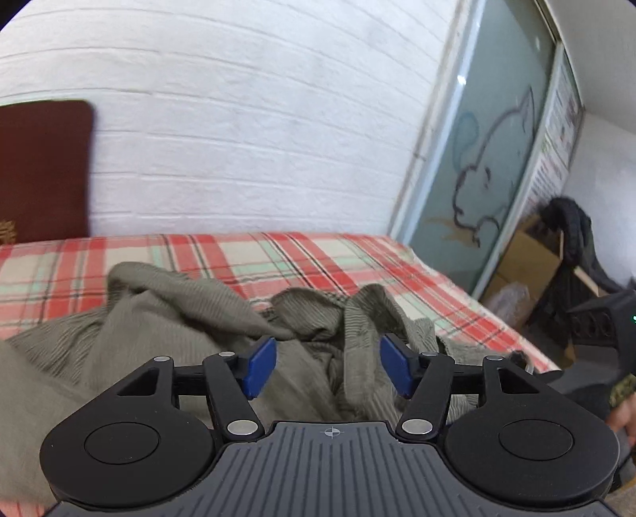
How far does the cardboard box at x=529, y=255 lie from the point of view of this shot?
Approx. 1400 mm
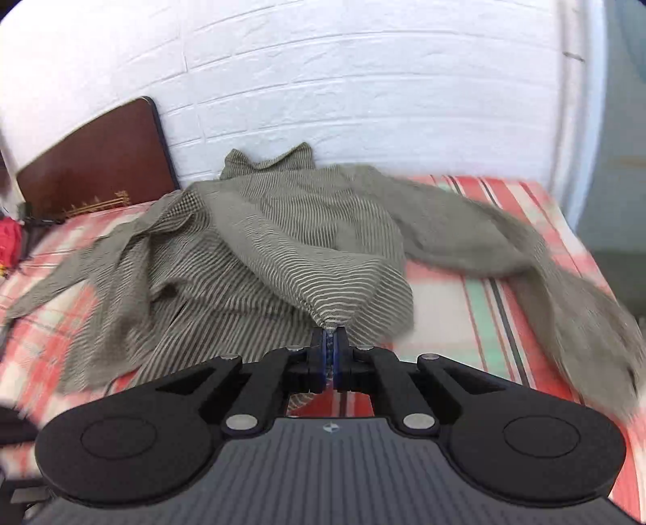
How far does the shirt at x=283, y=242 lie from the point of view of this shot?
Approx. 215 mm
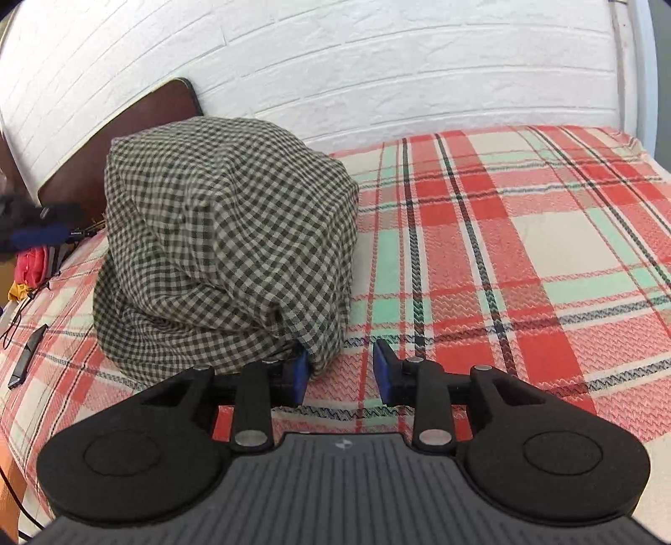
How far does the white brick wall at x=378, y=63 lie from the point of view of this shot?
Approx. 415 mm
